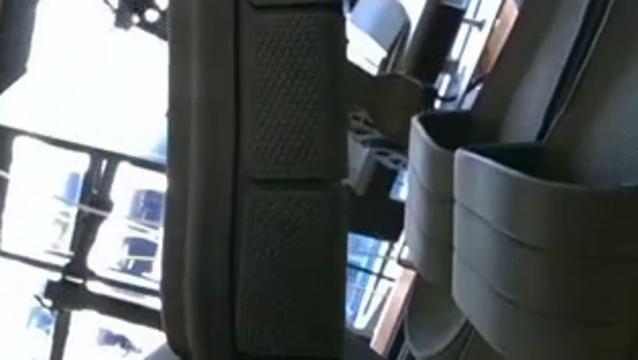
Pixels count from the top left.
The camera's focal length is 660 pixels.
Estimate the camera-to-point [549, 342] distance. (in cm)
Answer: 24.1
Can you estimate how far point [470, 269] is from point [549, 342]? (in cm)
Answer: 4.4
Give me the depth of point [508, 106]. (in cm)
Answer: 40.4
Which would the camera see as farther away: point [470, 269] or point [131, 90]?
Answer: point [131, 90]
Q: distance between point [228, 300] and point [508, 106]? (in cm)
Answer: 34.3
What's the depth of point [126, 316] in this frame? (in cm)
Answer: 125.3
